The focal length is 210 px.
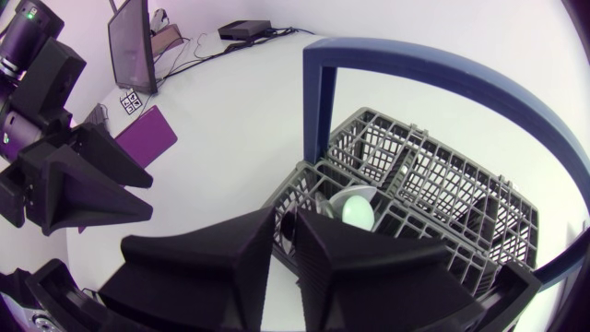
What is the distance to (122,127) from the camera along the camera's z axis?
50.3 centimetres

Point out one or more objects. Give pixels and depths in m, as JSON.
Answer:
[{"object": "white spoon", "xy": [355, 211], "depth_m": 0.098}, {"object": "blue handle", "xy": [433, 65], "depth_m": 0.050}]

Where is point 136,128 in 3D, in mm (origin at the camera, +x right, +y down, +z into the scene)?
(-413, -74, 469)

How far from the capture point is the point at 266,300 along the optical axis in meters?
0.19

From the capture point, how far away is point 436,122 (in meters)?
0.31

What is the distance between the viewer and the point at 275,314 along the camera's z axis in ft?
0.59

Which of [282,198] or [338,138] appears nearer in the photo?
[282,198]

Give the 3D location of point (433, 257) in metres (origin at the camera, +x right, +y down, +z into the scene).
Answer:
(0.038, 0.027, 0.040)

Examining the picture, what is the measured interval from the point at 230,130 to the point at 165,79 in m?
0.50

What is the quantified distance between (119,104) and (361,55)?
0.94 metres

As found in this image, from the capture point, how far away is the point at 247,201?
0.28 metres

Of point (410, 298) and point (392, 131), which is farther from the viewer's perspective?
point (392, 131)

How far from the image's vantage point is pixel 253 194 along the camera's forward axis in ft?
0.94

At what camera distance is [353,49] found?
0.07 metres

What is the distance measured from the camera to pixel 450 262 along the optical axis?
85 millimetres

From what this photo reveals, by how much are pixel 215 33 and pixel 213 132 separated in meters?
0.87

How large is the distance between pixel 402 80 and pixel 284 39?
45.3cm

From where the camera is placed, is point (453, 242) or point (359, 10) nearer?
point (453, 242)
